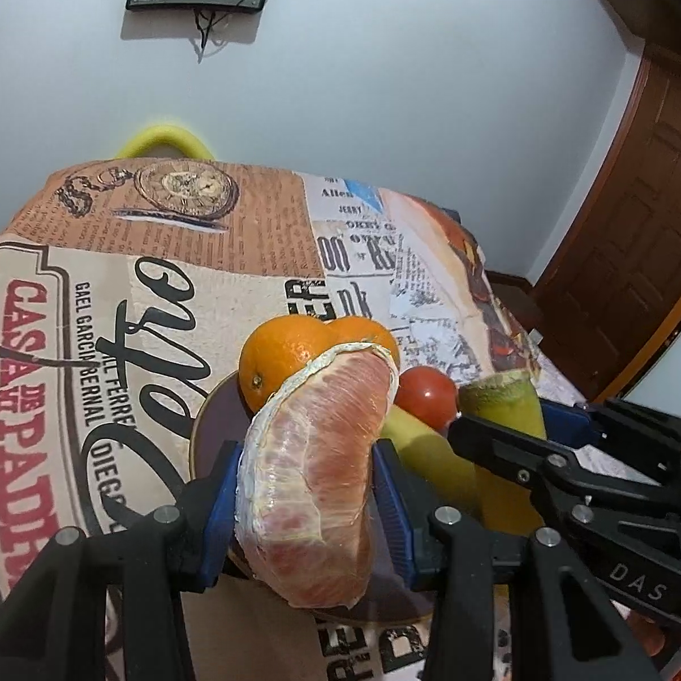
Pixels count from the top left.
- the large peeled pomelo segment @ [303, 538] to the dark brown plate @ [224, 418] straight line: 0.109m
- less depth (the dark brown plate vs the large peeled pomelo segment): the large peeled pomelo segment
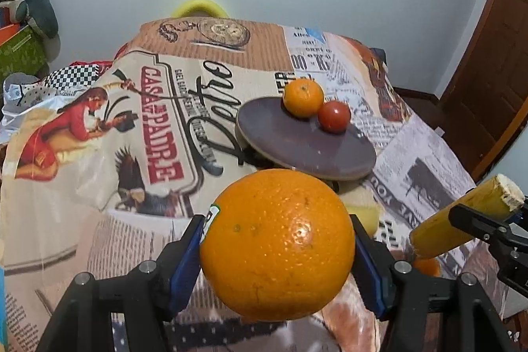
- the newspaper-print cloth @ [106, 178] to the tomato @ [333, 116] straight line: 0.308m
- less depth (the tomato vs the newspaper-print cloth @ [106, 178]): the newspaper-print cloth
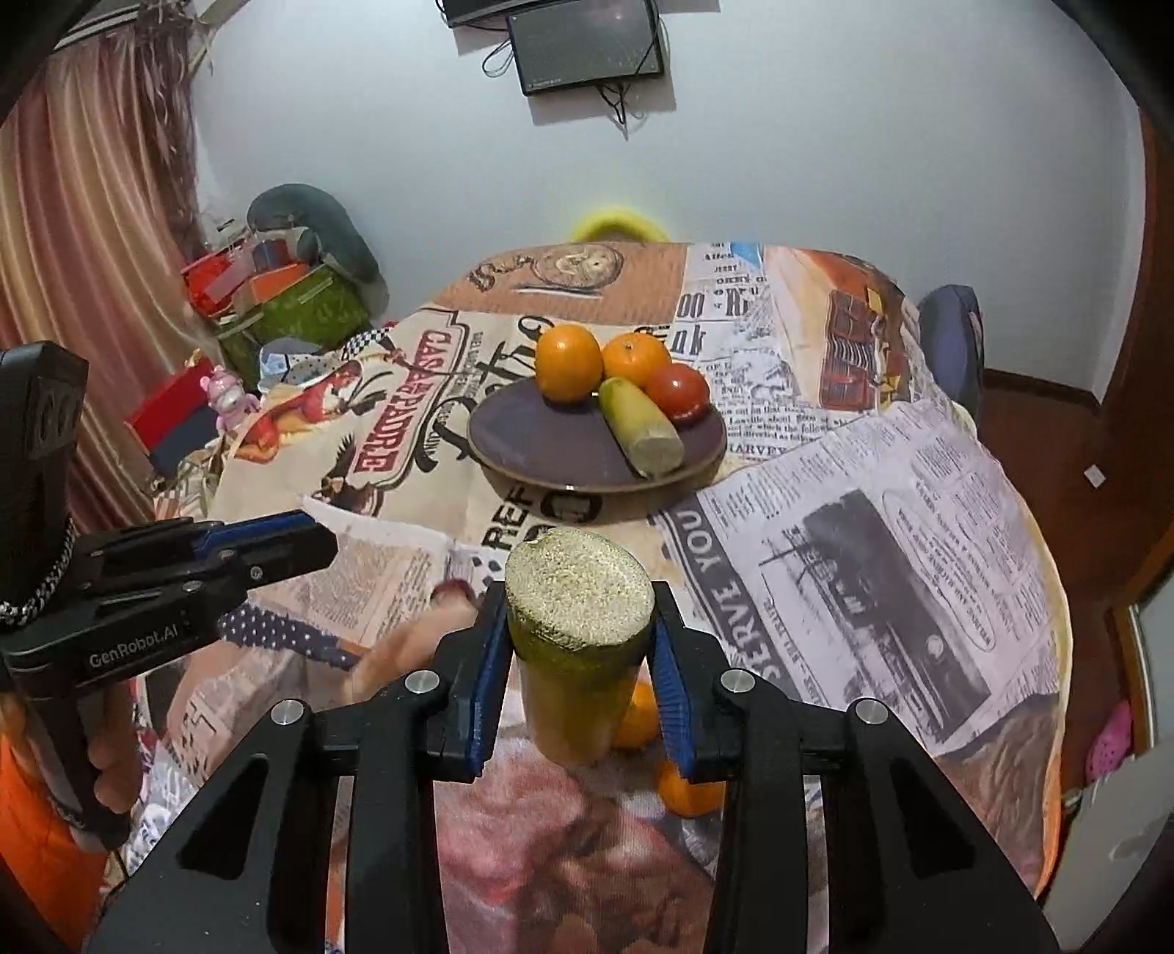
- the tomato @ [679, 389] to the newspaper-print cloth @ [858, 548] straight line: 0.174m
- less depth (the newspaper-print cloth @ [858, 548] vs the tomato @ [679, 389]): the newspaper-print cloth
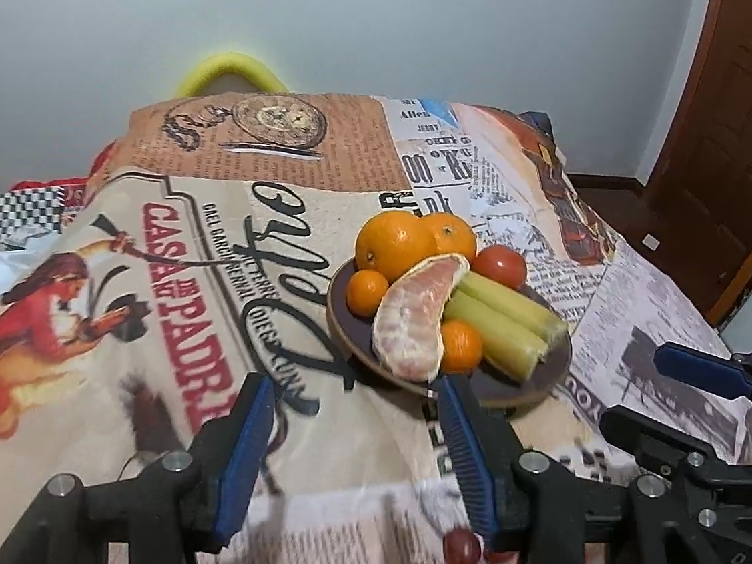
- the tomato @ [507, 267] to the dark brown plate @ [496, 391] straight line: 0.120m
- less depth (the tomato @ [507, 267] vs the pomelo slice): the pomelo slice
